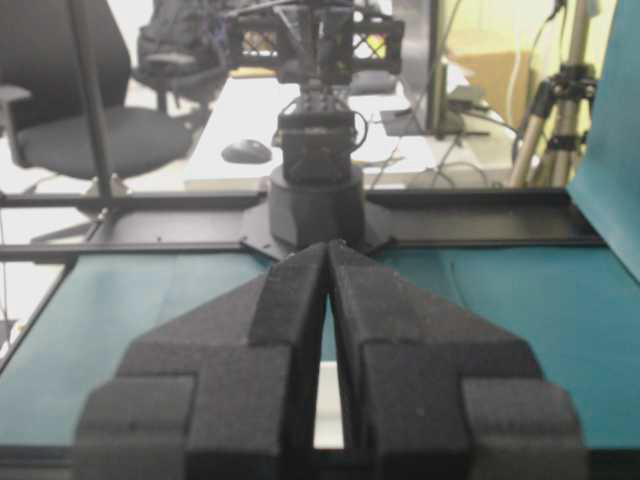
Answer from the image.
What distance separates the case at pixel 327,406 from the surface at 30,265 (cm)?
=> The distance is about 45.1 cm.
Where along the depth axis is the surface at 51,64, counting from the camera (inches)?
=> Approximately 83.8 in.
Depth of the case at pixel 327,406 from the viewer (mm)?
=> Around 557 mm.
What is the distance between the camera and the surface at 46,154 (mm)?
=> Close to 2008 mm.
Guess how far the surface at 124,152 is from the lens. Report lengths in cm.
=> About 195.8 cm from the camera.
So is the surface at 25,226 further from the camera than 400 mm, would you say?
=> Yes
